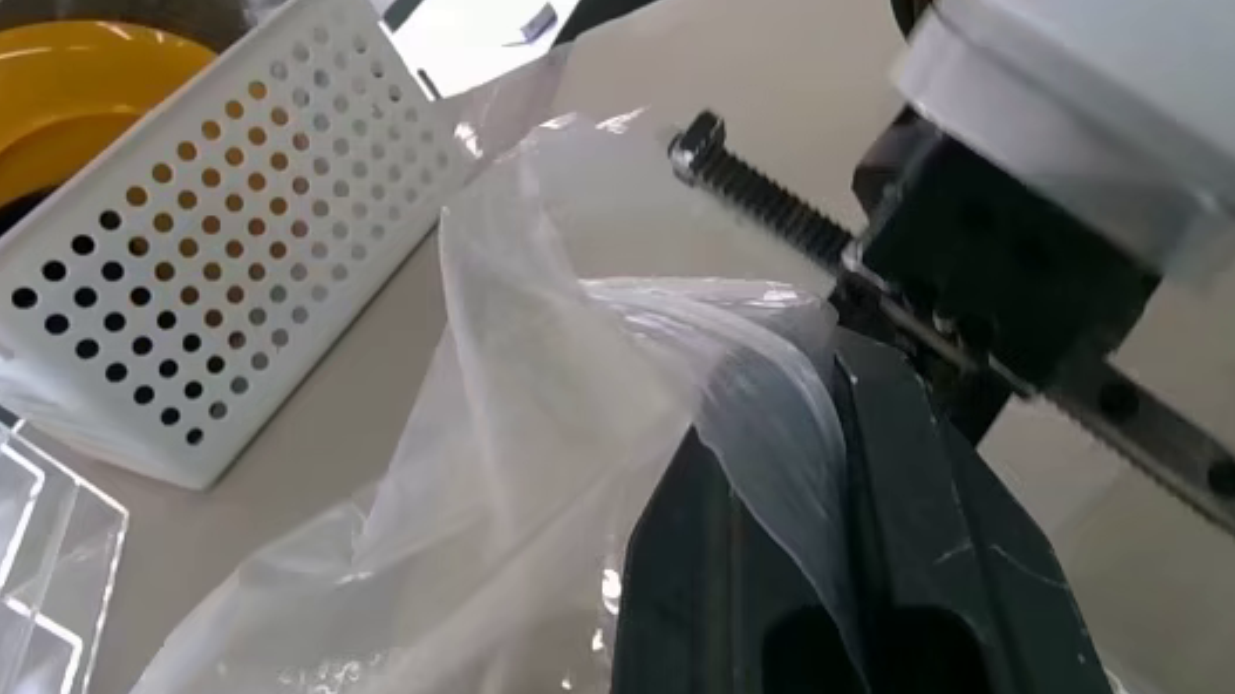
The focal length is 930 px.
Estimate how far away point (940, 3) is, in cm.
10.8
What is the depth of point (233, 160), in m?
0.449
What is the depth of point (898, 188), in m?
0.125
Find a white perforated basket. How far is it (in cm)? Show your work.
Location: (176, 287)
Edges: (36, 420), (420, 95)
Apparent size = sqrt((420 - 36)**2 + (420 - 95)**2) = 503 px
Real size ~ 24.7 cm
Distance from the camera = focal length * real size / apparent size = 930 * 24.7 / 503 = 45.7 cm
